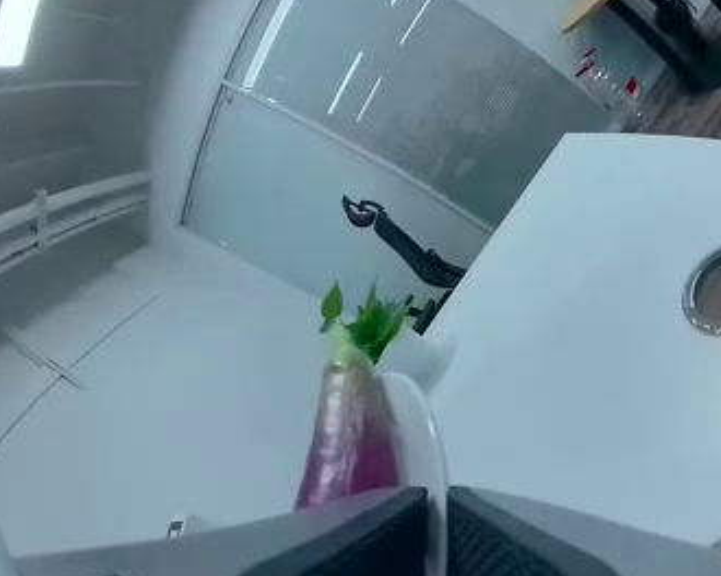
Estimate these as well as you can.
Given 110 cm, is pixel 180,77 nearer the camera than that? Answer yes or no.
no
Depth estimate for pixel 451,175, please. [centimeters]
Somewhere near 205.1 cm.
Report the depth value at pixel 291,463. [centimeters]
Depth: 166.3 cm.
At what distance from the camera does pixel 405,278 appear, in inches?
94.7 in from the camera.
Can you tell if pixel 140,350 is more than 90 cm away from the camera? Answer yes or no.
yes
